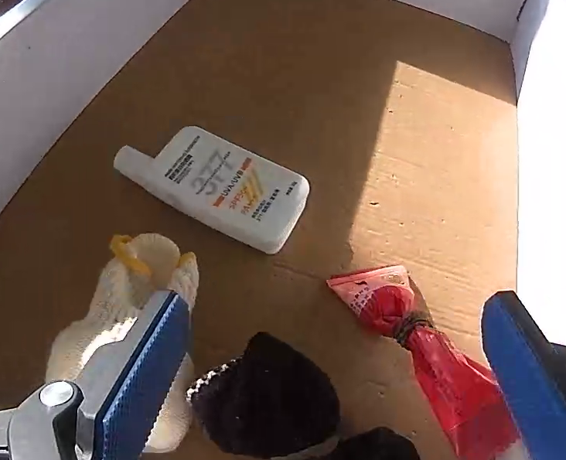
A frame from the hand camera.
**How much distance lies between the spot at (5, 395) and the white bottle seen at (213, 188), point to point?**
about 15.6 centimeters

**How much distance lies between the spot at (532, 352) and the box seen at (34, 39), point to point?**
about 25.3 centimeters

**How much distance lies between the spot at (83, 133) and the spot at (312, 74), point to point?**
about 17.1 centimeters

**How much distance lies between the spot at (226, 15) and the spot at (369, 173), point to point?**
about 19.1 centimeters

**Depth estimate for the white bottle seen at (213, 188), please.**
about 25.5 centimeters

